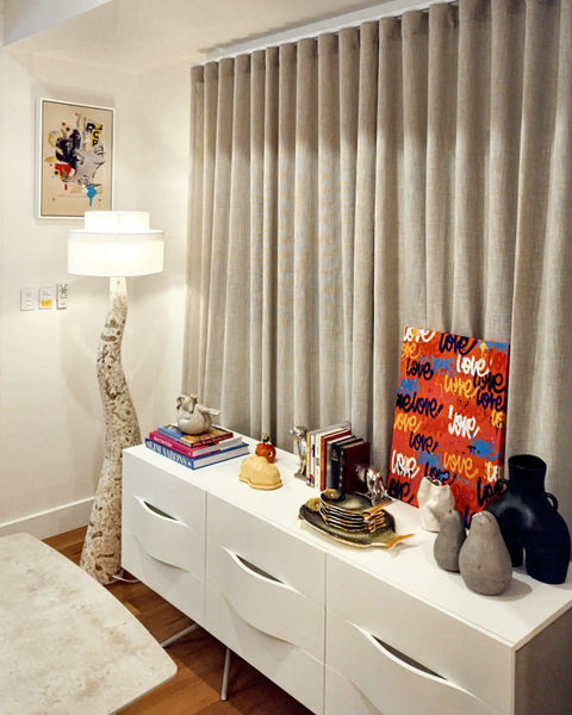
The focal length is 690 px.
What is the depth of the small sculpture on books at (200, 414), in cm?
260.4
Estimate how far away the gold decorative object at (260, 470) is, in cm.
230.1
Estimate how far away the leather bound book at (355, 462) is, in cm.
222.9
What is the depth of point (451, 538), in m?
1.75
